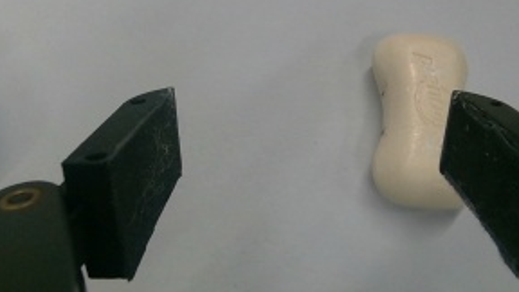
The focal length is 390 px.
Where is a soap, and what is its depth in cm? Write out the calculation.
Location: (417, 118)
Edges: (418, 35), (418, 208)
Span in pixels = 208 - 35 = 173 px
Physical span ≈ 8.8 cm
Distance from the camera = focal length * physical span / span in pixels = 390 * 8.8 / 173 = 19.8 cm
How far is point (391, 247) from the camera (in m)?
0.19
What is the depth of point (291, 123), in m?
0.21
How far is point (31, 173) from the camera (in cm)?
19.0
